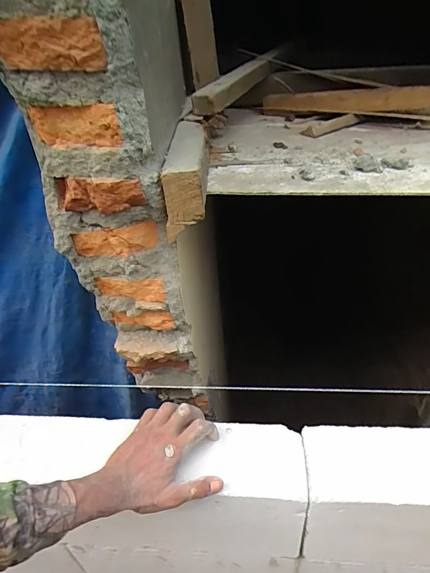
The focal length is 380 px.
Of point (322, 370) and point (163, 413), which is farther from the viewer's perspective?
point (322, 370)

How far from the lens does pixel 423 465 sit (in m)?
0.471

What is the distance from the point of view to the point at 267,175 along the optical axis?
1.770 feet

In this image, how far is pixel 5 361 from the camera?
3.646 ft

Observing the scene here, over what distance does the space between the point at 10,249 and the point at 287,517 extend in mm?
830

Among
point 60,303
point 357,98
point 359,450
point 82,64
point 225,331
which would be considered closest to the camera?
point 82,64

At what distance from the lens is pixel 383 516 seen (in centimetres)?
46.1

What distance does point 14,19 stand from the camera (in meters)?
0.314

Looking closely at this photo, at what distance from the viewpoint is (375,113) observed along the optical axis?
0.760 metres

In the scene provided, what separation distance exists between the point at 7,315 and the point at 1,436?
0.552 m

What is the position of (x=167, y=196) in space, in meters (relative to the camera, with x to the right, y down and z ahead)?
(-0.051, -0.096, 0.408)

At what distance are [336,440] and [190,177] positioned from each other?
384mm

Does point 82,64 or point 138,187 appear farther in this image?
point 138,187

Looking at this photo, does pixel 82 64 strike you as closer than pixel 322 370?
Yes

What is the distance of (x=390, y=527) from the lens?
47.7 cm

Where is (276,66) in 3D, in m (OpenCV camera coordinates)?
(0.133, -0.475, 0.828)

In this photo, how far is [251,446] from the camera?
0.513 metres

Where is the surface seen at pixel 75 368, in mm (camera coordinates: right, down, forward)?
(-420, 248, 1150)

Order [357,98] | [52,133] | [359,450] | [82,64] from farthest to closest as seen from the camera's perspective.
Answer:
[357,98] → [359,450] → [52,133] → [82,64]

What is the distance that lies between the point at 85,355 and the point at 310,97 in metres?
0.902

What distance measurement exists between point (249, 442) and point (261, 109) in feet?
2.138

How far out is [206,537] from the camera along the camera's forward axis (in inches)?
21.69

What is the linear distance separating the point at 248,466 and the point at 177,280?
259 millimetres
